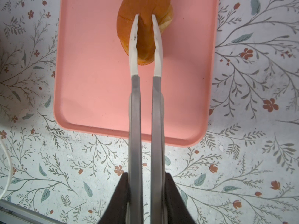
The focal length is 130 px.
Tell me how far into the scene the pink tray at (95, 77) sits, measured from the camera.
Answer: About 225 mm
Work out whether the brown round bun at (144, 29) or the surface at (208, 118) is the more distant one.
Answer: The surface at (208, 118)
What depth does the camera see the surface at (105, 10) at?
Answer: About 219 mm
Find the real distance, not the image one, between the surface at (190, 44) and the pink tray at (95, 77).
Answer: About 170 mm
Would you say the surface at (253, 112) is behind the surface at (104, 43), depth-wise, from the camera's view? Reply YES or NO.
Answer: NO
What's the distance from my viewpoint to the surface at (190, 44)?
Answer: About 193 mm
